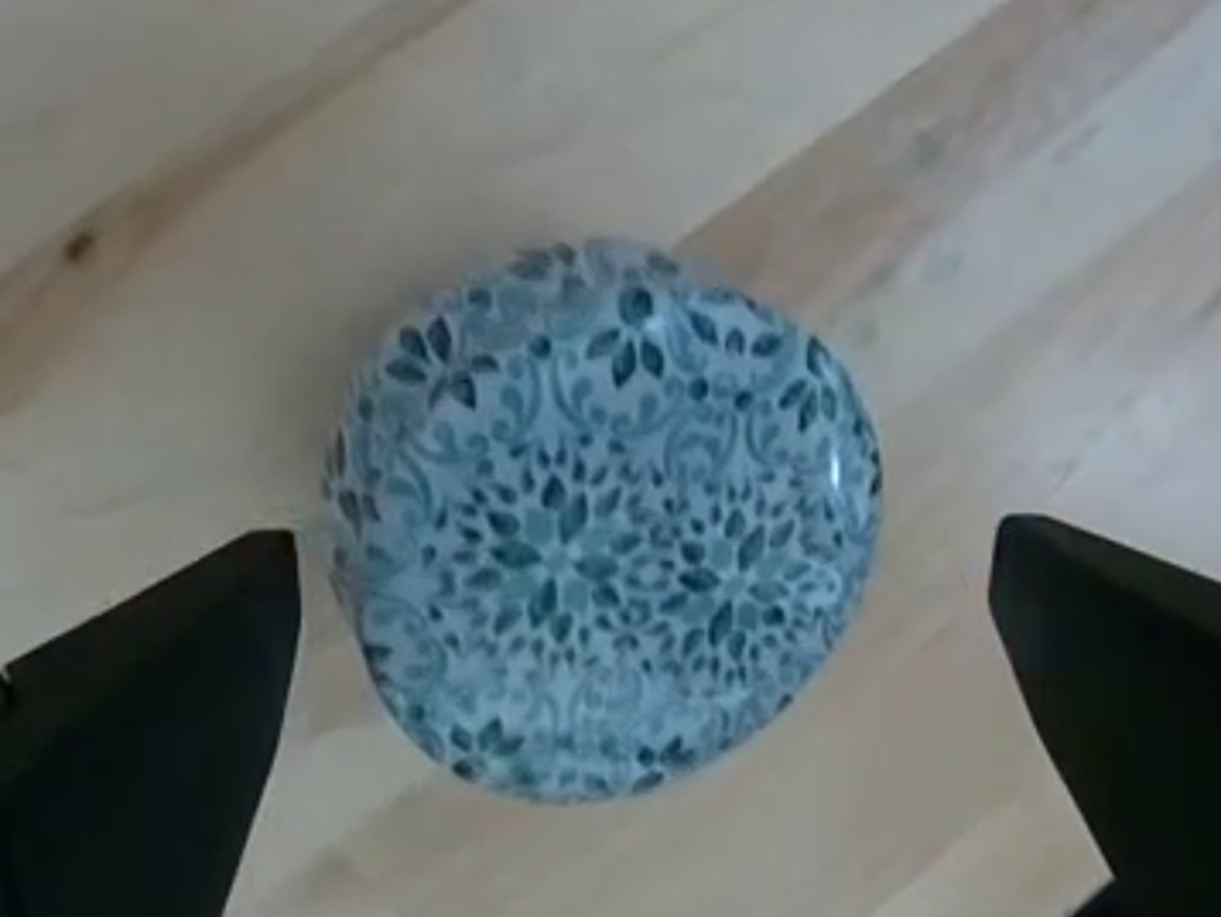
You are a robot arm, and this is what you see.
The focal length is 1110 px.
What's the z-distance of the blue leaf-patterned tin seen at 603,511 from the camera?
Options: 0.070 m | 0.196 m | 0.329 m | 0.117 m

0.117 m

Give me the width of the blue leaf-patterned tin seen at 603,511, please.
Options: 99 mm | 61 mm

61 mm

